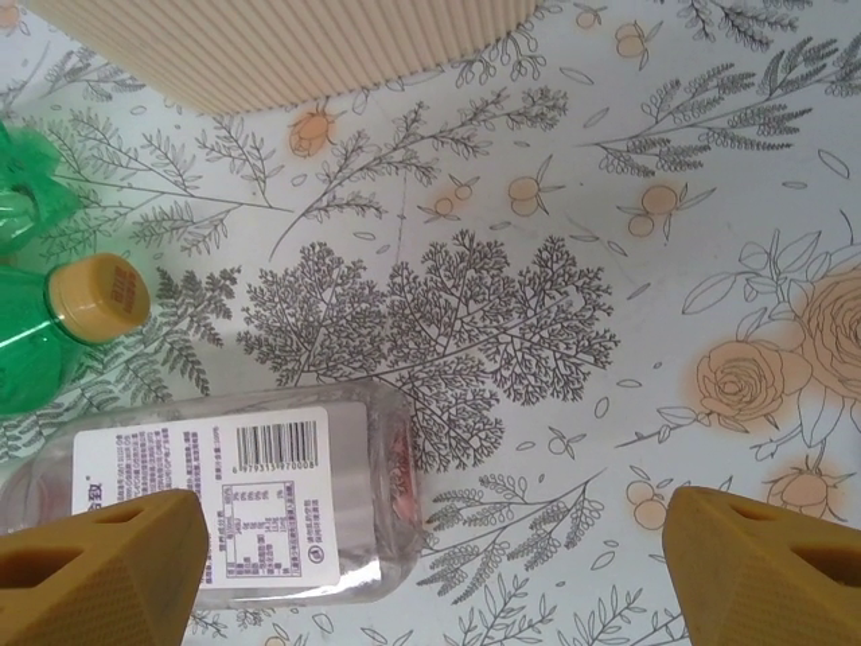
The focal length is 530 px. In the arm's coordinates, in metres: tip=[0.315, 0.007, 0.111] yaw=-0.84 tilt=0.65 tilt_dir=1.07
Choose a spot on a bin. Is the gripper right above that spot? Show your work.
Bin: at (269, 41)
Going straight down, the gripper lands at: (501, 459)
Offset right in the picture ≈ -0.070 m
Offset up in the picture ≈ 0.142 m
Picture right, in the arm's axes = (cos(yaw), sin(yaw)) = (cos(-0.84), sin(-0.84)) = (0.667, -0.745)
Picture up, in the arm's axes = (-sin(yaw), cos(yaw)) = (0.745, 0.667)
Move = offset right × picture right + offset up × picture up = -0.070 × (0.667, -0.745) + 0.142 × (0.745, 0.667) = (0.059, 0.147) m
New position = tip + move = (0.315, 0.007) + (0.059, 0.147) = (0.374, 0.154) m
Length of the move = √(0.059² + 0.147²) = 0.158 m
Lined up (within 0.02 m)? 0.158 ≥ 0.02, so no
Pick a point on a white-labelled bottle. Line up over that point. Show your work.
White-labelled bottle: at (229, 505)
Going straight down, the gripper lands at: (501, 459)
Offset right in the picture ≈ -0.079 m
Offset up in the picture ≈ -0.011 m
Picture right, in the arm's axes = (cos(yaw), sin(yaw)) = (cos(-0.84), sin(-0.84)) = (0.667, -0.745)
Picture up, in the arm's axes = (-sin(yaw), cos(yaw)) = (0.745, 0.667)
Move = offset right × picture right + offset up × picture up = -0.079 × (0.667, -0.745) + (-0.011) × (0.745, 0.667) = (-0.061, 0.052) m
New position = tip + move = (0.315, 0.007) + (-0.061, 0.052) = (0.254, 0.059) m
Length of the move = √((-0.061)² + 0.052²) = 0.080 m
Lined up to begin with (within 0.02 m)? 0.080 ≥ 0.02, so no
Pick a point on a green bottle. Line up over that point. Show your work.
Green bottle: at (34, 350)
Going straight down, the gripper lands at: (501, 459)
Offset right in the picture ≈ -0.162 m
Offset up in the picture ≈ 0.039 m
Picture right, in the arm's axes = (cos(yaw), sin(yaw)) = (cos(-0.84), sin(-0.84)) = (0.667, -0.745)
Picture up, in the arm's axes = (-sin(yaw), cos(yaw)) = (0.745, 0.667)
Move = offset right × picture right + offset up × picture up = -0.162 × (0.667, -0.745) + 0.039 × (0.745, 0.667) = (-0.079, 0.147) m
New position = tip + move = (0.315, 0.007) + (-0.079, 0.147) = (0.236, 0.154) m
Length of the move = √((-0.079)² + 0.147²) = 0.167 m
Lined up to begin with (within 0.02 m)? 0.167 ≥ 0.02, so no
